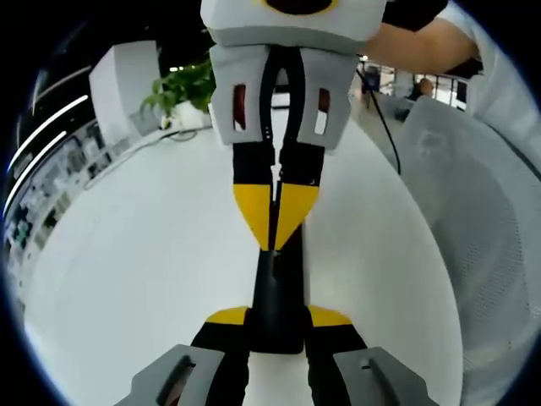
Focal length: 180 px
how far apart the point at (162, 116) and the point at (246, 266)
Report lengths in centimeters. A rough figure will do. Digits only. 119
Distance of the point at (230, 267) from the lens (centimeters)? A rough figure will do. Digits only. 16
How far are the point at (131, 217) and the point at (252, 194) from each other (centimeters)? A rough figure will do. Digits only. 27
If I'm looking through this camera, how far away is the point at (246, 266) (centimeters)? A rough figure will do. Digits only. 16
how far behind the point at (373, 237), depth-wise, is the point at (131, 217) (centimeters)? A rough figure will do. Digits only. 6
If you measured from the camera, how much farther would the point at (246, 275) be than the point at (252, 194) (centimeters)? A rough figure will do. Digits only. 6
If you measured straight from the point at (246, 275) to the point at (373, 237) with a ruler, what would you get (centimeters)? A rough figure will do. Digits only. 13
From where this photo was taken, how far away is the point at (162, 116) (centimeters)? A rough figure will do. Digits only. 83
